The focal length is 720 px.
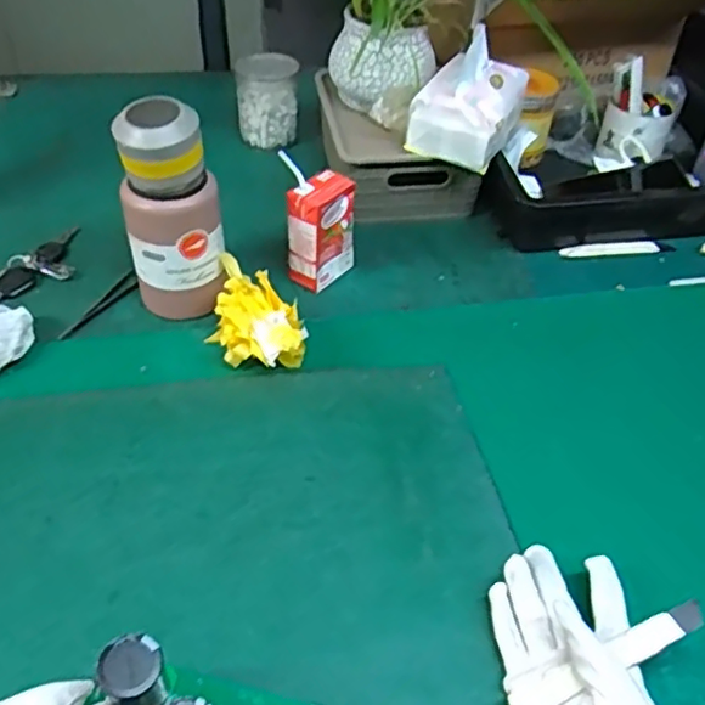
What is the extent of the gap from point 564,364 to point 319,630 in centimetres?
36.1

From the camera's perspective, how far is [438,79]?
31.63 inches

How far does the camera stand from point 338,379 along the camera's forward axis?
0.67 meters

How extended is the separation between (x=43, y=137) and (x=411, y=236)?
1.778 feet

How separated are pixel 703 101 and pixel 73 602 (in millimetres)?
1000

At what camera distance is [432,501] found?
1.905 ft

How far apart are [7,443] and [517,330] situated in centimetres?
48.4

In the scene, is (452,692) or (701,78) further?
(701,78)

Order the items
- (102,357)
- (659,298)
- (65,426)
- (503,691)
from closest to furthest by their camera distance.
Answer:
(503,691)
(65,426)
(102,357)
(659,298)

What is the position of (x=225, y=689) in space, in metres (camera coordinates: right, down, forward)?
(-0.078, 0.207, 0.444)

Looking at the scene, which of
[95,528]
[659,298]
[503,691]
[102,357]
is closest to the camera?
[503,691]

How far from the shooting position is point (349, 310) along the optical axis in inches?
29.79

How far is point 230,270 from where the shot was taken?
2.322 feet

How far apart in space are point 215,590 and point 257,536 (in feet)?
0.17

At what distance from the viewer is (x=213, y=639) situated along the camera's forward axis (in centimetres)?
49.7

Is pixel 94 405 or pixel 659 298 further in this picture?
pixel 659 298

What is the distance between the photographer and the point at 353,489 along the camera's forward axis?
0.59 metres

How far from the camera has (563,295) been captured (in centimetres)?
78.0

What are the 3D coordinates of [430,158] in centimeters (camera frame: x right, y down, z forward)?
(8.7, -21.6, 80.4)

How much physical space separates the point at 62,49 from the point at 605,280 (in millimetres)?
1524

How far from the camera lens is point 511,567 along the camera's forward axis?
509 mm

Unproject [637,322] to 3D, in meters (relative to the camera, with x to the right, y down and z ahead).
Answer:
(0.300, -0.031, 0.759)
